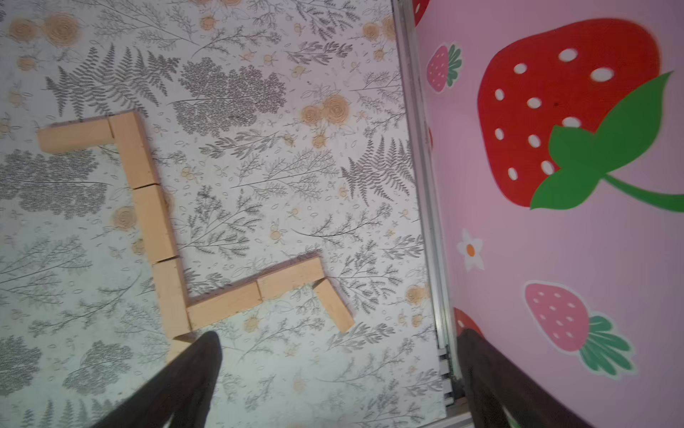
Question: What forward distance along the gripper's pointing direction separates the fingertips from the plain tan block at (148,197)?
(A) 43 centimetres (B) 6 centimetres (C) 22 centimetres (D) 11 centimetres
Answer: (C) 22 centimetres

Question: If you want to line up with the plain tan block at (148,197), is it a left or a right move?
(A) right (B) left
Answer: (B) left

